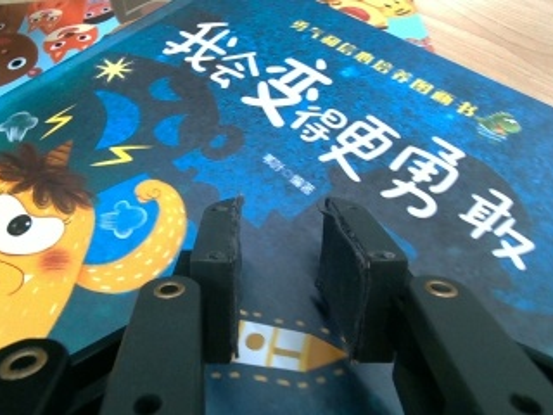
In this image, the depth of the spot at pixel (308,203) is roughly 0.12 m.
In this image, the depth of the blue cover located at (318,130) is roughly 0.14 m.
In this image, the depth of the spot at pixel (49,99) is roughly 0.16 m.
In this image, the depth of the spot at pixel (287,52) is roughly 0.17 m.
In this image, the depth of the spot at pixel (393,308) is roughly 0.07 m.
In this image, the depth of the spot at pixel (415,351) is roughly 0.07 m.
